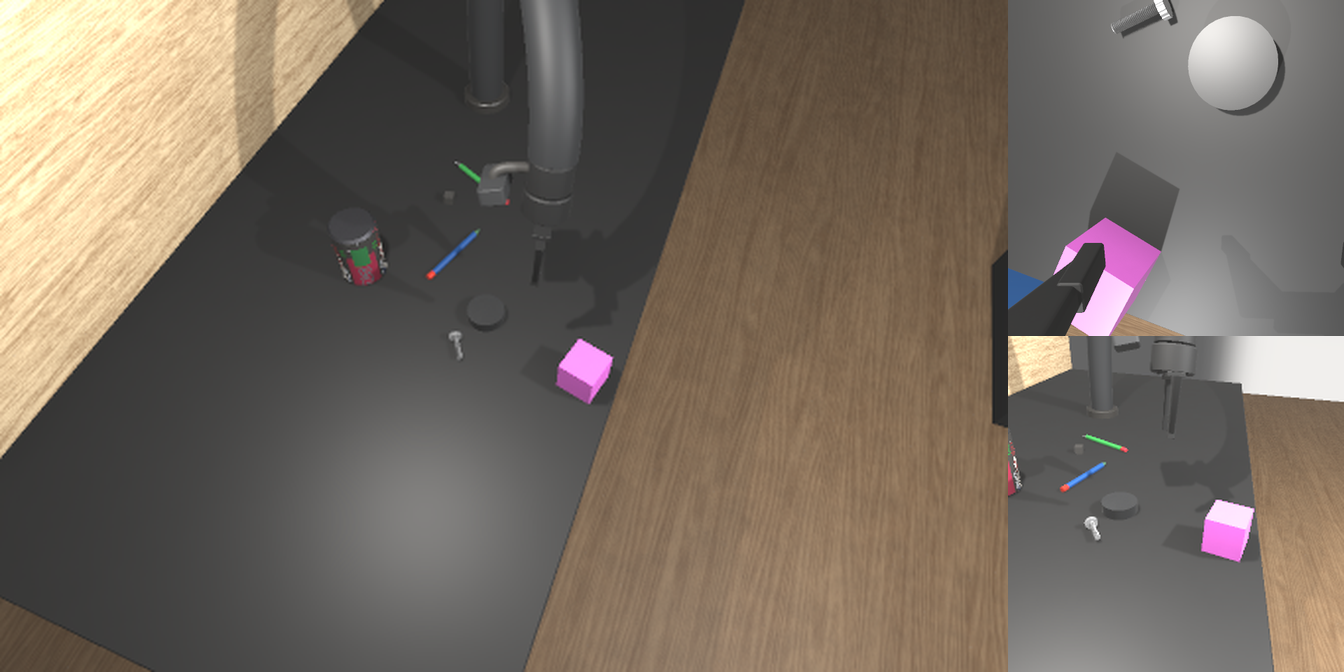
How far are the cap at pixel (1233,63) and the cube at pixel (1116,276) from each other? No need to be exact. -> 6 inches
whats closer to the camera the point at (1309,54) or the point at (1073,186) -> the point at (1309,54)
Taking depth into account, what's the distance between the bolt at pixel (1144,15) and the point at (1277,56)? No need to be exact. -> 4 inches
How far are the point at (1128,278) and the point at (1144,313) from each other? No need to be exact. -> 3 inches
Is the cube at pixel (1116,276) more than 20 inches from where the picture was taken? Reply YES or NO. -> NO
